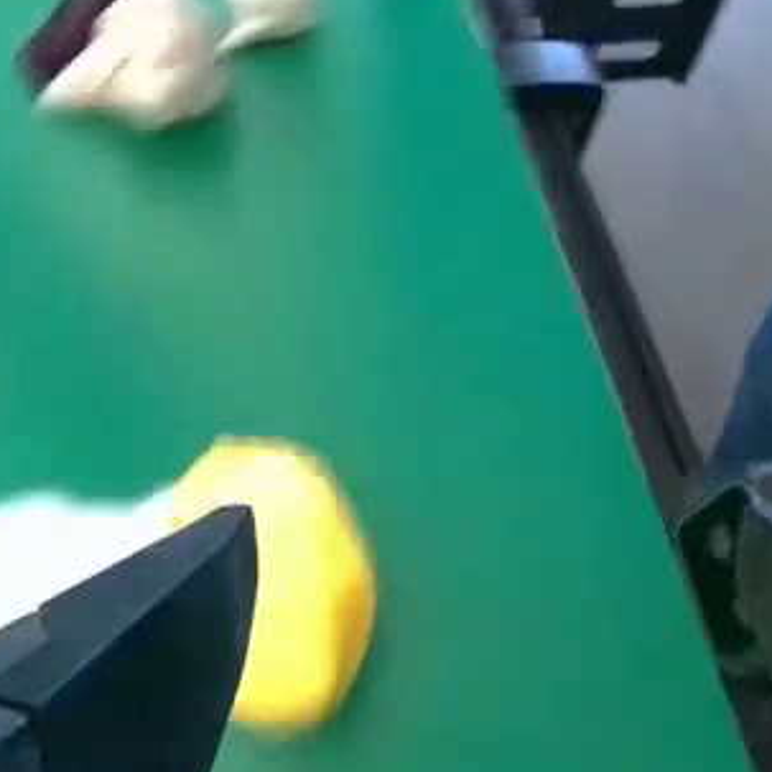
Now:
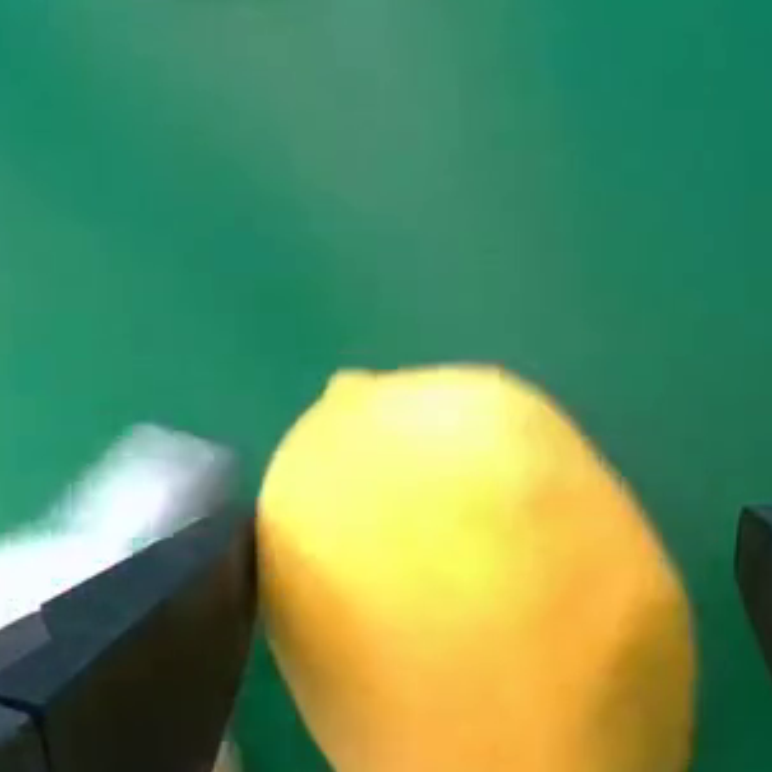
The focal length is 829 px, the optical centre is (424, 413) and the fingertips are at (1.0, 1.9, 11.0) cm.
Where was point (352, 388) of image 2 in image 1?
[226, 447]
